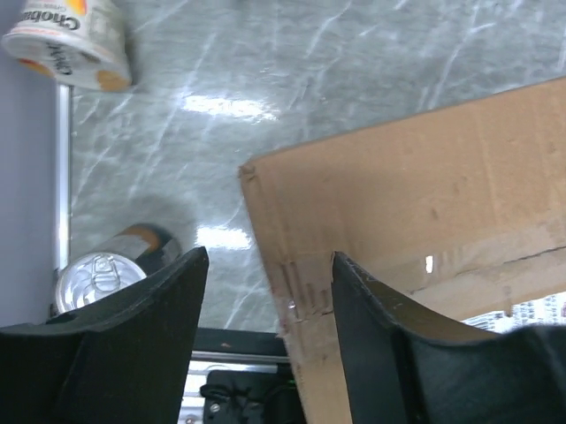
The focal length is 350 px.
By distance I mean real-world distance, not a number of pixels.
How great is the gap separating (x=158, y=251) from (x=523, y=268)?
279 millimetres

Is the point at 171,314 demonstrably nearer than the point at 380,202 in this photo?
Yes

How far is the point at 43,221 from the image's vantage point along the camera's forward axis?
34.9 centimetres

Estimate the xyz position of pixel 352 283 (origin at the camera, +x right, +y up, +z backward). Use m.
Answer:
(0.021, -0.021, -0.103)

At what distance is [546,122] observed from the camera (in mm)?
189

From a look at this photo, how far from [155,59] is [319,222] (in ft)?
0.863

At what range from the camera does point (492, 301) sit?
0.206 m

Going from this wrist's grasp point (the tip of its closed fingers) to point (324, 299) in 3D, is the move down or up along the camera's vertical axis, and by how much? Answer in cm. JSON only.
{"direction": "down", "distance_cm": 2.9}

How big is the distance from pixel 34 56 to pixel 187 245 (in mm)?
216

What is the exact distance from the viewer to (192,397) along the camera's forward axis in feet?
1.334

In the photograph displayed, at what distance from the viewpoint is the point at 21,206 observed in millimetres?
323

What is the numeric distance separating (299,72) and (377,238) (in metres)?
0.228

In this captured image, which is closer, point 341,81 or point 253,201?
point 253,201

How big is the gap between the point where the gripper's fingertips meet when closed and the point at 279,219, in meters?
0.038

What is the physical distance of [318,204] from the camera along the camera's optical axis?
0.607ft

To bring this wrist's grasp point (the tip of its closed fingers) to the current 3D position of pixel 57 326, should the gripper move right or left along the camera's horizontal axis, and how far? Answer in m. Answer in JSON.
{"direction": "left", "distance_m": 0.036}

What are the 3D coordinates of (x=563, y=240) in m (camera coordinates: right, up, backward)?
(0.168, -0.016, -0.204)

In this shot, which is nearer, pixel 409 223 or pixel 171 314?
pixel 171 314

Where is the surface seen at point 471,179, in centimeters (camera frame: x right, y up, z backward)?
(10.5, 1.9, -19.1)

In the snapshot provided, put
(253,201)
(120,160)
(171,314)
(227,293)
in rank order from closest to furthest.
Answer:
(171,314)
(253,201)
(120,160)
(227,293)

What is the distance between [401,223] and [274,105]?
21.6cm

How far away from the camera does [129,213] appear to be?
36.5 cm

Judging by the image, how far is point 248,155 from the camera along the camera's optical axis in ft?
1.193

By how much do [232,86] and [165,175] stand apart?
0.114m

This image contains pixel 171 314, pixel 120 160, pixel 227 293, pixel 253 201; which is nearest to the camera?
pixel 171 314

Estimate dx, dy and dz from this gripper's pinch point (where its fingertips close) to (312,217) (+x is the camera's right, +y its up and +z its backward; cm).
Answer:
(2.2, 1.6, -3.6)

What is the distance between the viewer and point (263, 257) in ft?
0.607
